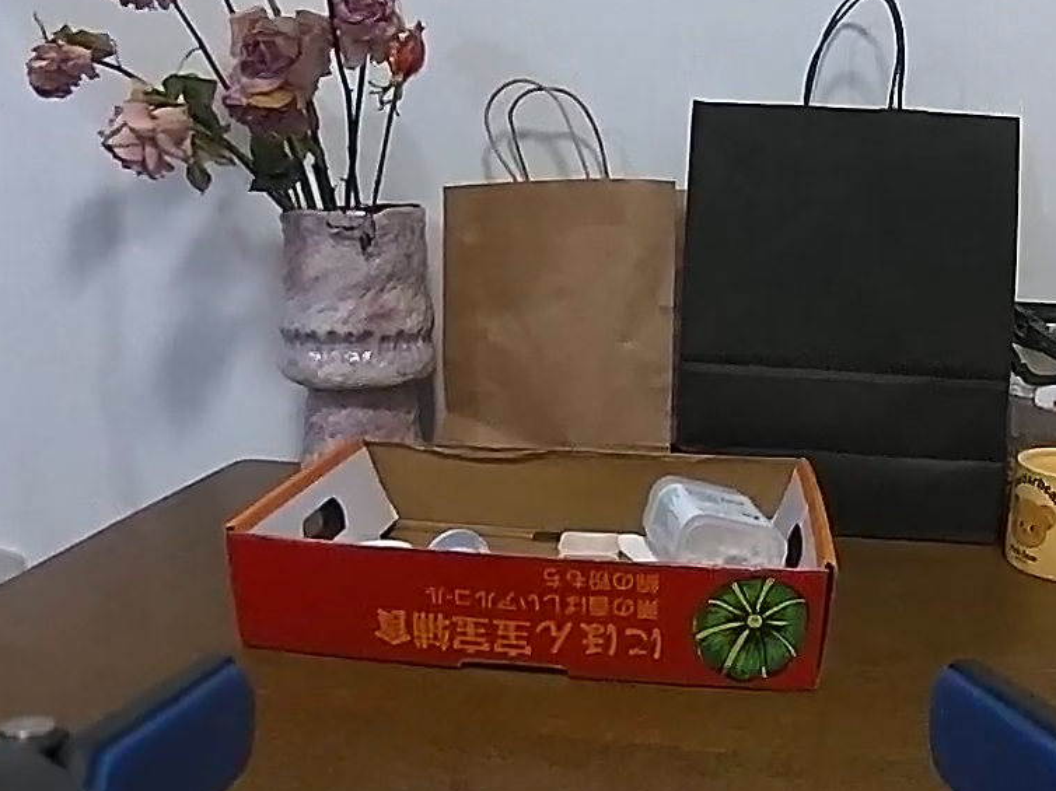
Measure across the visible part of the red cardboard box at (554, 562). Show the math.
Actual size ≈ 32.7 cm
Opposite edges: (228, 545), (832, 577)
Apparent size = √((832 − 228)² + (577 − 545)²) = 605 px
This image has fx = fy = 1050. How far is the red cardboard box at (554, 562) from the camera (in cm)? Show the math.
Distance from the camera = focal length × actual size ÷ apparent size = 1050 × 32.7 ÷ 605 = 56.8 cm
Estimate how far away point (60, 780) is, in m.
0.075
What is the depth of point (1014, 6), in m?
0.789
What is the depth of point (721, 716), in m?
0.512
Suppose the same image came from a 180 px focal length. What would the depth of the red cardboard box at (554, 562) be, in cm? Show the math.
Distance from the camera = focal length × actual size ÷ apparent size = 180 × 32.7 ÷ 605 = 9.7 cm
